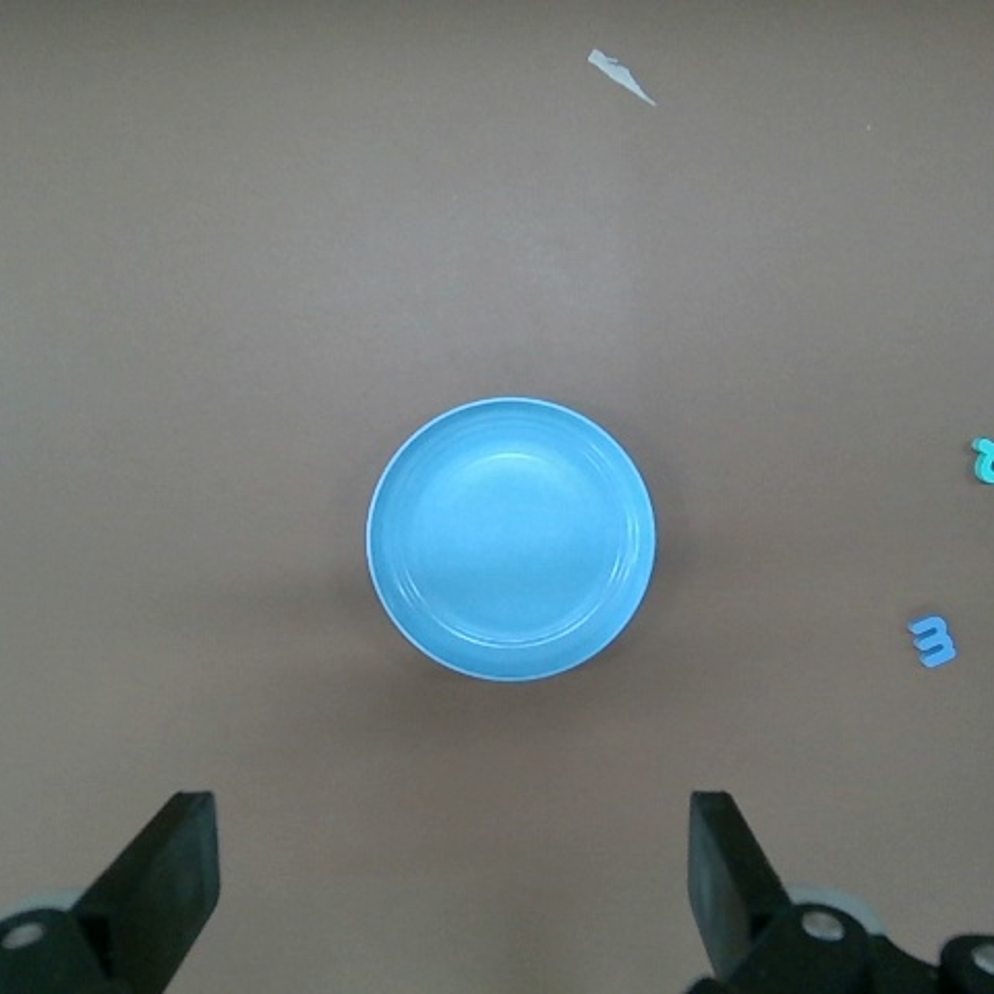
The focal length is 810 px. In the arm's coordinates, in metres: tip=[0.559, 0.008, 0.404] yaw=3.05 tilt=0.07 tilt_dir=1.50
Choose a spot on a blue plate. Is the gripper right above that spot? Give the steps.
Blue plate: pixel (510, 539)
Going straight down, the gripper lands at: (490, 502)
Gap right in the image ≈ 0.013 m
Gap up in the image ≈ -0.026 m
Image right, in the arm's axes = (cos(yaw), sin(yaw)) = (cos(3.05), sin(3.05)) = (-0.996, 0.091)
Image up, in the arm's axes = (-sin(yaw), cos(yaw)) = (-0.091, -0.996)
Move = gap right × image right + gap up × image up = 0.013 × (-0.996, 0.091) + (-0.026) × (-0.091, -0.996) = (-0.011, 0.027) m
New position = tip + move = (0.559, 0.008) + (-0.011, 0.027) = (0.548, 0.035) m
Distance to move = √((-0.011)² + 0.027²) = 0.029 m
Lined up (within 0.02 m)? 0.029 ≥ 0.02, so no
